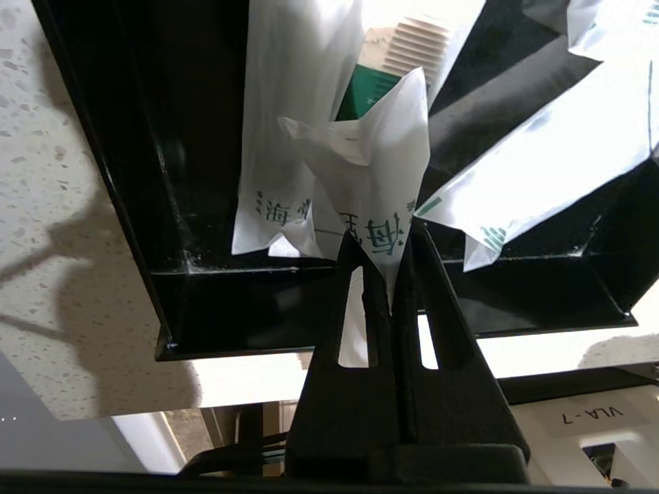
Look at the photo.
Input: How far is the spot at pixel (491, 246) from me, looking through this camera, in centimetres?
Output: The camera is 19.7 centimetres from the spot at pixel (491, 246).
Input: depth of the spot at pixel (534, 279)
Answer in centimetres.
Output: It's roughly 21.7 centimetres from the lens.
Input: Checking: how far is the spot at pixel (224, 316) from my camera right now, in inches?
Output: About 7.7 inches from the camera.
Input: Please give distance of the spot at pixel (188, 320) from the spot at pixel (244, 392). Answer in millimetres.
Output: The distance is about 114 millimetres.
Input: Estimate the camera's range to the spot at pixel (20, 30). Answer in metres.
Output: 0.145 metres, roughly.
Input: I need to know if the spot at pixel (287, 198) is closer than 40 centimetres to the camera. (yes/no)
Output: Yes.
